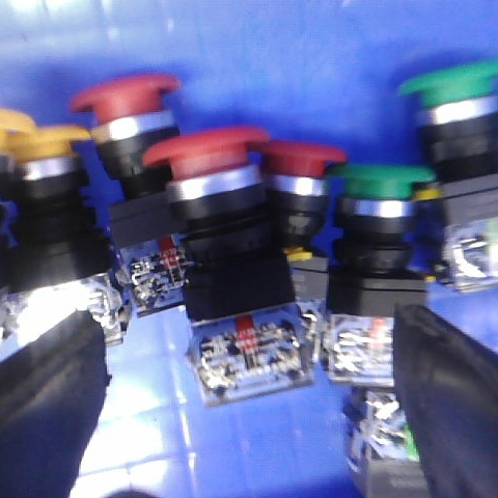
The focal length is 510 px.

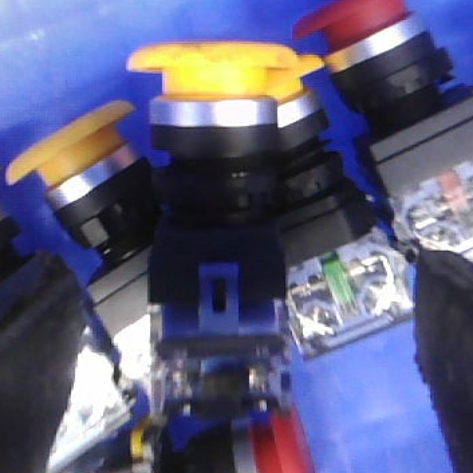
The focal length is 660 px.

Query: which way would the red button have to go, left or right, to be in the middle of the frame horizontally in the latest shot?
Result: left
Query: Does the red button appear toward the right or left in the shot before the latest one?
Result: left
